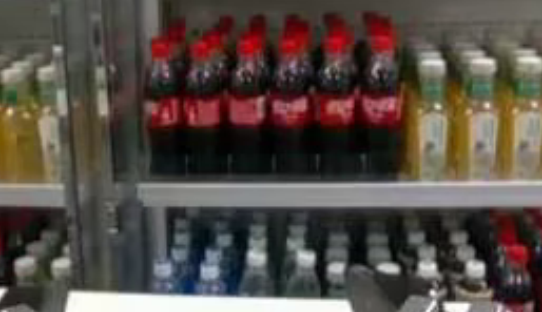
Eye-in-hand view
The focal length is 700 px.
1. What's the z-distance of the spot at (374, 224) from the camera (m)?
~1.369 m
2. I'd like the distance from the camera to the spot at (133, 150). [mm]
~1165 mm
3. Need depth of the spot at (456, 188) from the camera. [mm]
~1124 mm
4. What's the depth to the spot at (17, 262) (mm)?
~1214 mm
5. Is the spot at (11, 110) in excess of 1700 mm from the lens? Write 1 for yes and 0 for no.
0
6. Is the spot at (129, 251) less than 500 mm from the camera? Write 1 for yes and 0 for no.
0
